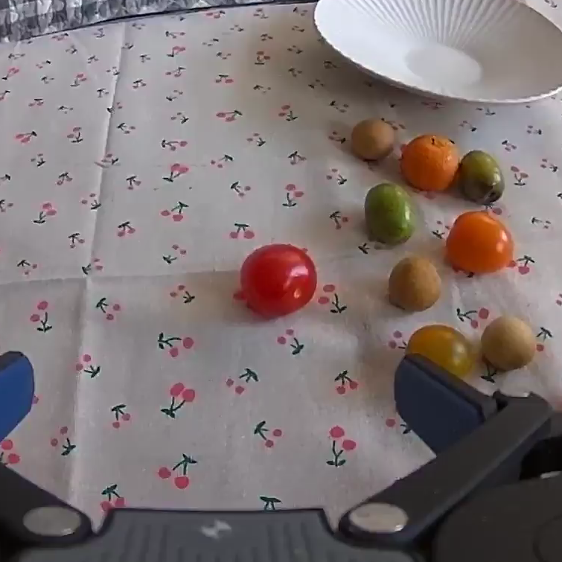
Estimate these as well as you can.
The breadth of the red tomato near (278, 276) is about 38 millimetres.
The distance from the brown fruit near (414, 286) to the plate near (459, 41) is 285 millimetres.
